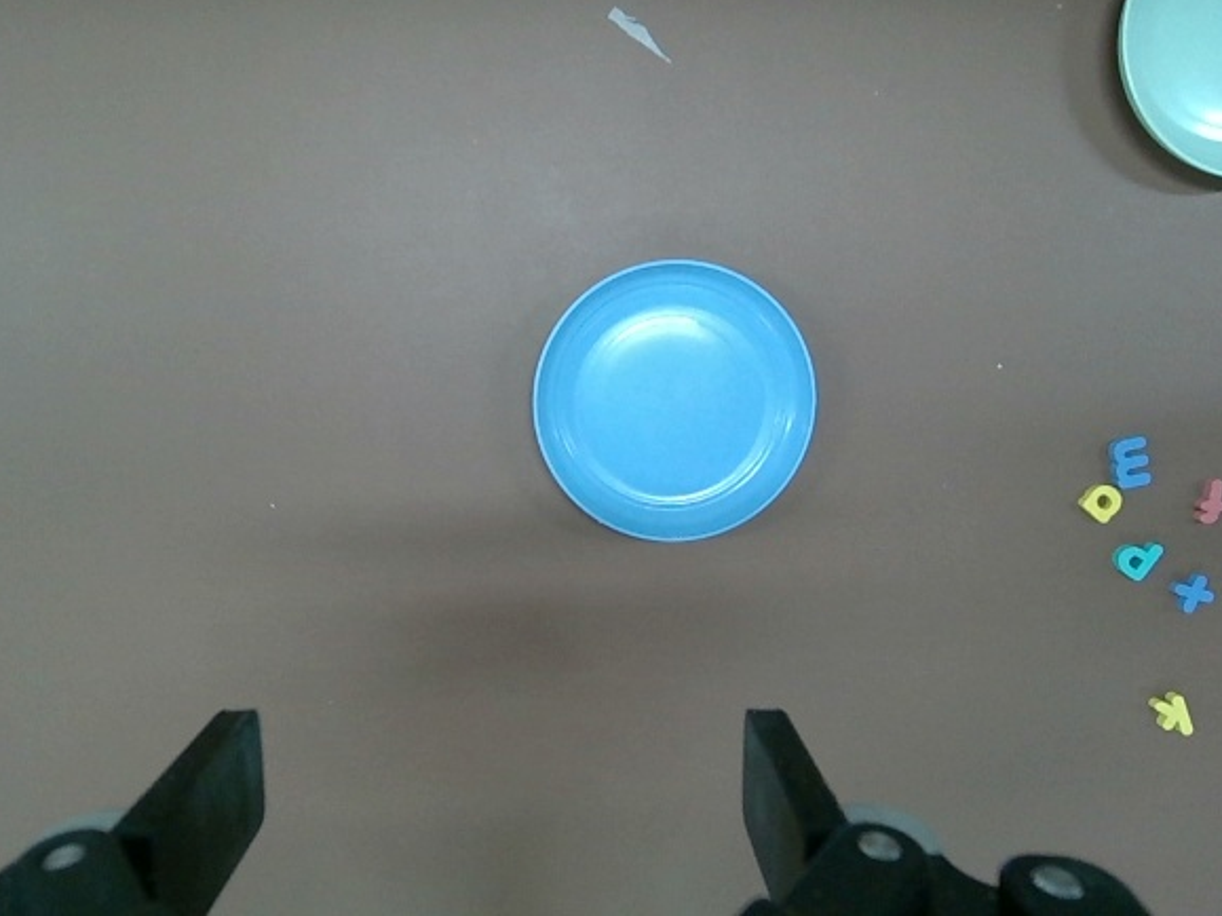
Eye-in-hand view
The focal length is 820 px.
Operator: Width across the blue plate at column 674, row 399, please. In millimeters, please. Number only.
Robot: 196
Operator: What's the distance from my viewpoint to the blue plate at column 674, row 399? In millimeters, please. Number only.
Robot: 586
